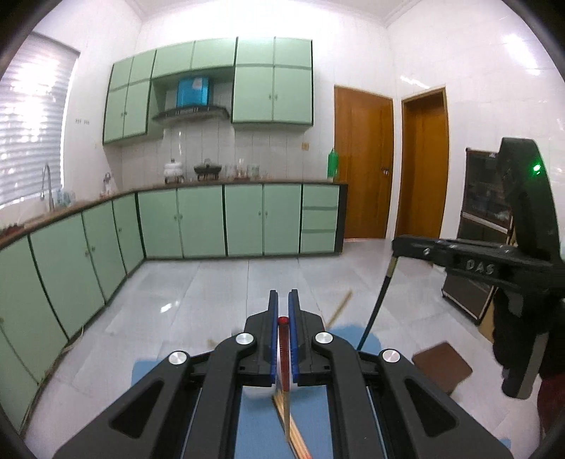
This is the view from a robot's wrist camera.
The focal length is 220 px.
How far off is point 442,179 from whoever took this picture?
A: 3.15m
B: 1.88m
C: 0.67m
D: 1.12m

B

How far apart, point to point, are point 206,314 and point 267,296?
A: 0.22m
B: 0.47m

B

Measure how far point 404,147 and point 442,179 are from each other.
A: 0.40m
B: 1.34m
C: 0.22m
D: 0.73m

D

